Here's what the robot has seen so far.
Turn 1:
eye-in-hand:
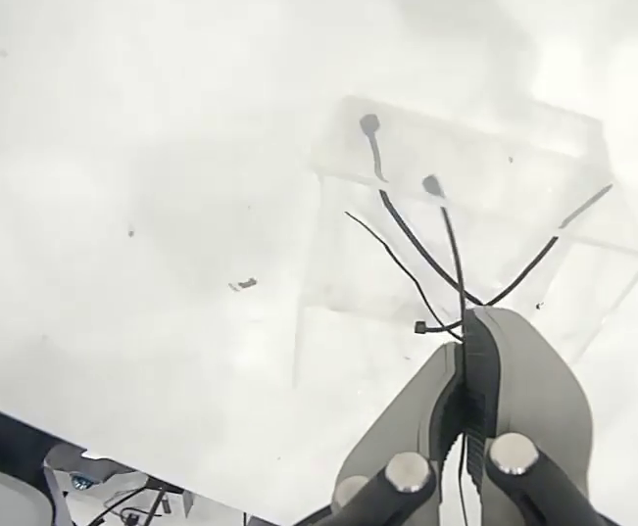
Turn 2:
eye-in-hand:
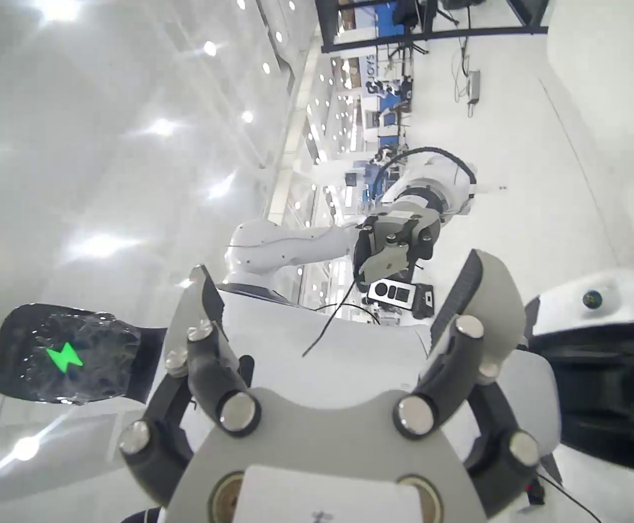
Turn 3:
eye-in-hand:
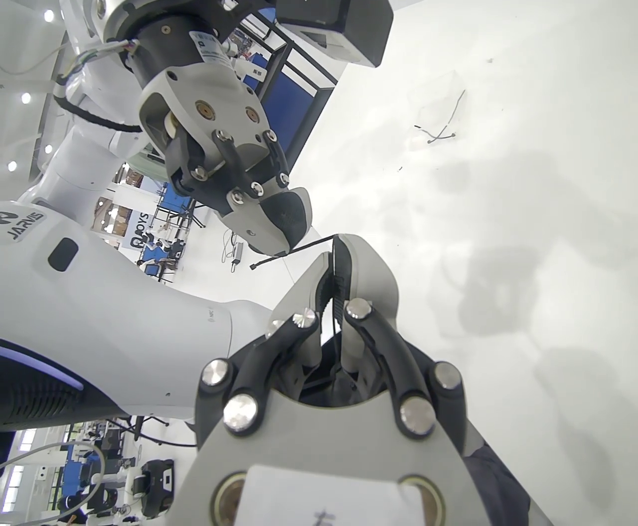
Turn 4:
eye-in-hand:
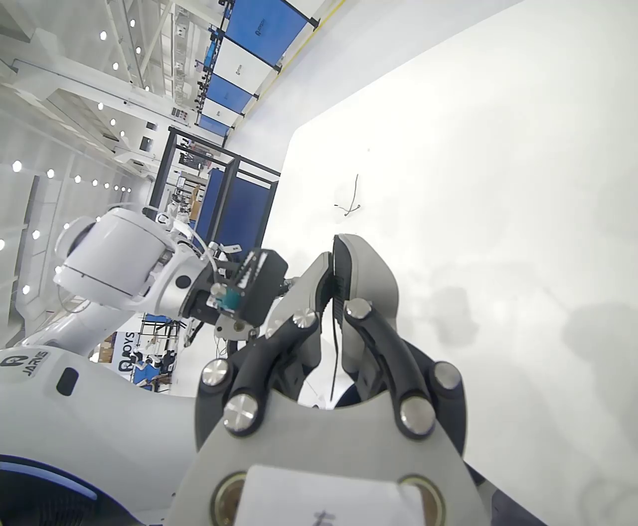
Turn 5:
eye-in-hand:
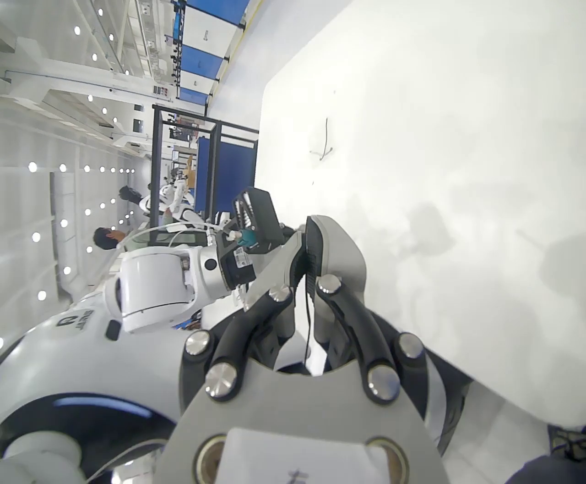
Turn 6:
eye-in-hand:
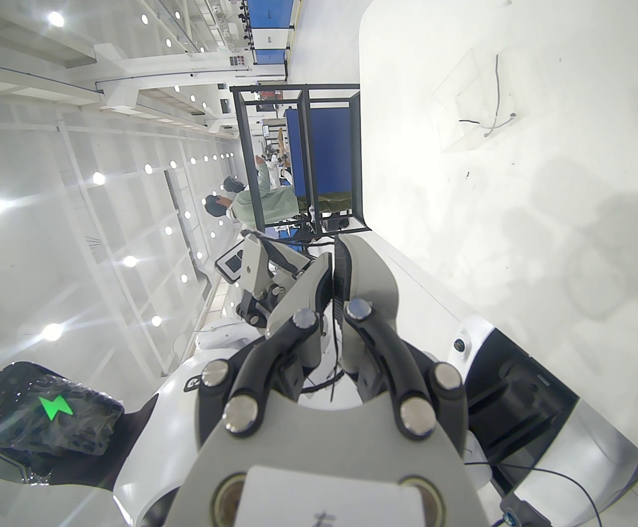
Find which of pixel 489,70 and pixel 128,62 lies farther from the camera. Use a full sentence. Between pixel 489,70 and pixel 128,62, the object deeper in the scene is pixel 128,62.
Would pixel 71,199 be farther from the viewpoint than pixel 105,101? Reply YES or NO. NO
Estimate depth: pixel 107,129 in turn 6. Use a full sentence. Relative to the camera, pixel 107,129 in turn 6 sits at a depth of 397 cm.
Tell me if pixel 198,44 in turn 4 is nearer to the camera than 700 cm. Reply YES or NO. YES
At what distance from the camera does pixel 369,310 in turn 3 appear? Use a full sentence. The camera is separated from pixel 369,310 in turn 3 by 9 cm.
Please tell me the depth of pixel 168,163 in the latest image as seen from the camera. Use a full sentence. Seen from the camera, pixel 168,163 in the latest image lies at a depth of 545 cm.
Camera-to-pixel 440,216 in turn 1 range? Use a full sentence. Pixel 440,216 in turn 1 appears at a camera distance of 16 cm.
